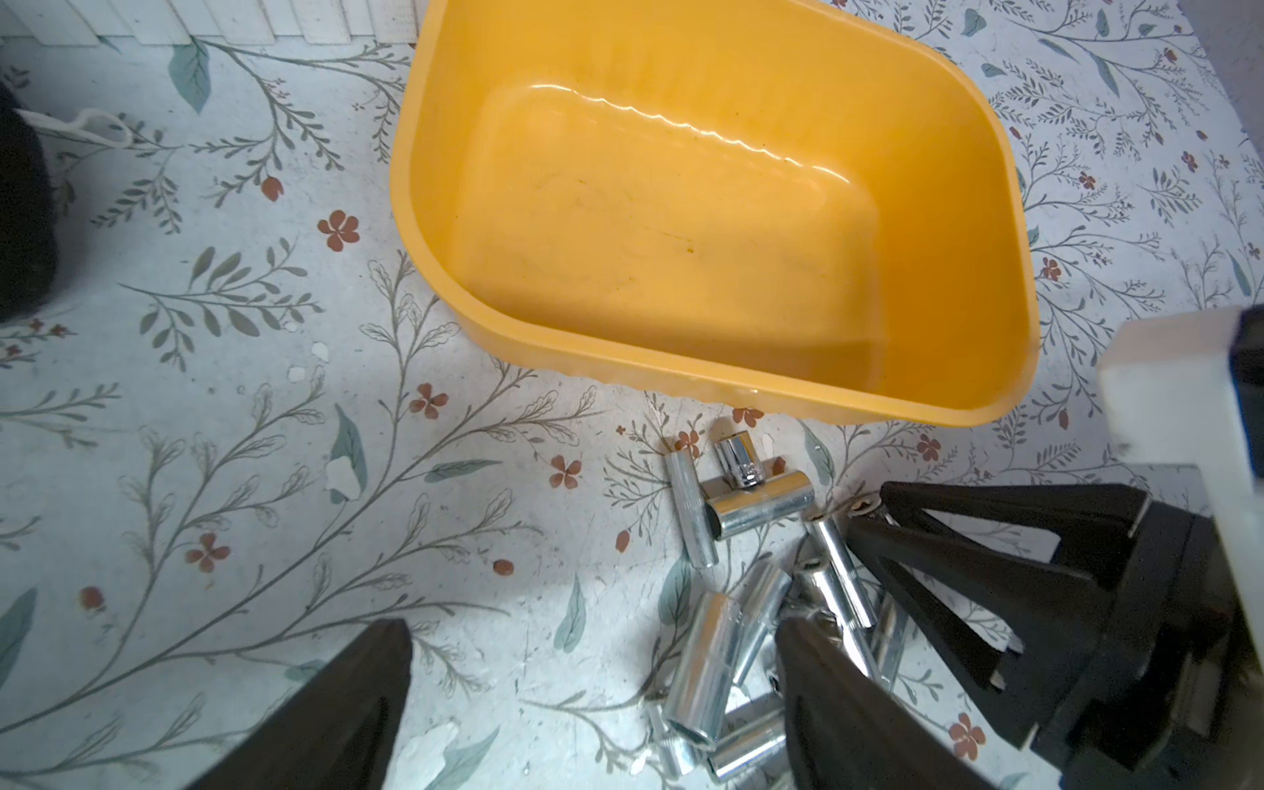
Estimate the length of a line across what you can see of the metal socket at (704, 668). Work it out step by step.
Real size ≈ 1.9 cm
Endpoints: (680, 661), (730, 676)
Size in pixels = √((730 − 680)² + (676 − 661)²) = 52 px
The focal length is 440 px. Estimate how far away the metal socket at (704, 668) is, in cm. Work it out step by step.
Depth = focal length × real size / size in pixels = 440 × 1.9 / 52 = 16.1 cm
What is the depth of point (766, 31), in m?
0.196
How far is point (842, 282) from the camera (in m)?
0.234
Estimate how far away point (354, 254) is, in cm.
18.7
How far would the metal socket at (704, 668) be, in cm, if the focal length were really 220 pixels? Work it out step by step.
Depth = focal length × real size / size in pixels = 220 × 1.9 / 52 = 8.0 cm
